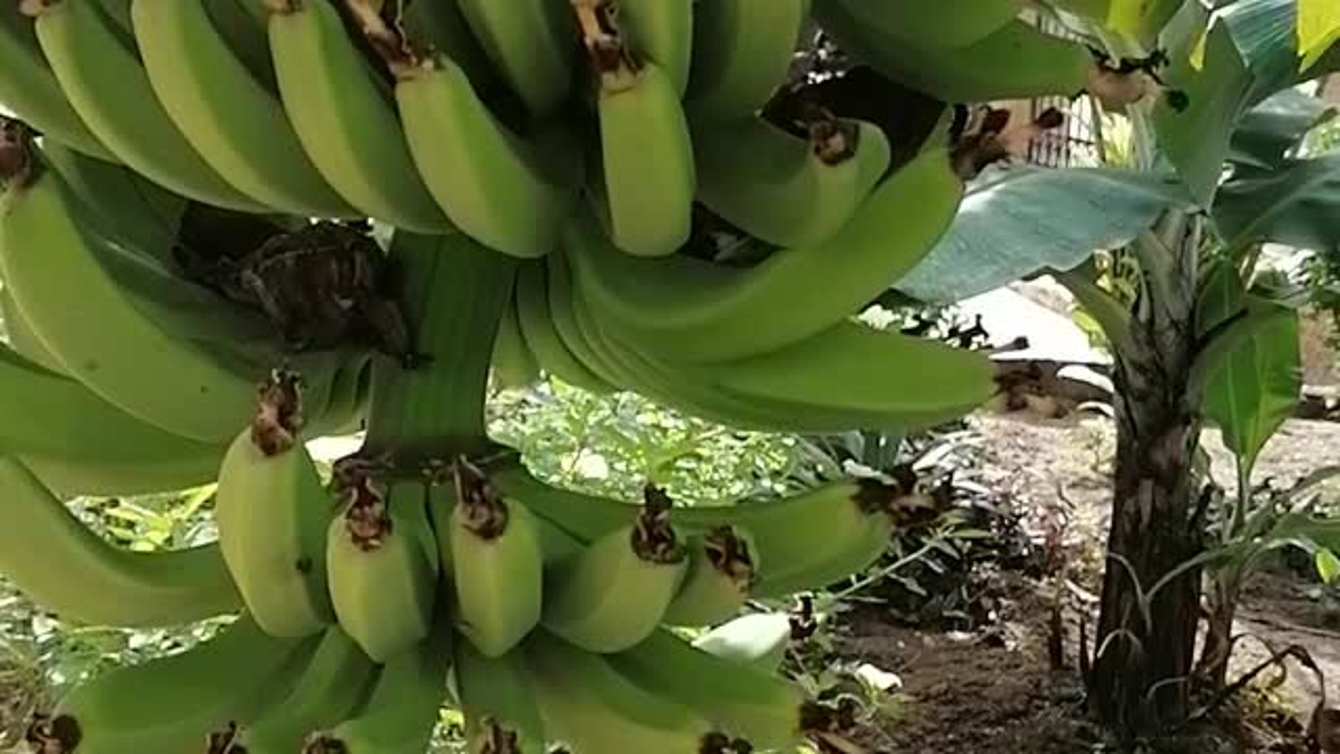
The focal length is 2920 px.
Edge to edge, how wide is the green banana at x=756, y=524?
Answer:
3.7 centimetres
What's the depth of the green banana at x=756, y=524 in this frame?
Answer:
116.4 centimetres
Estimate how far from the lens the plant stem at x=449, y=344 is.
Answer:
113.9 centimetres
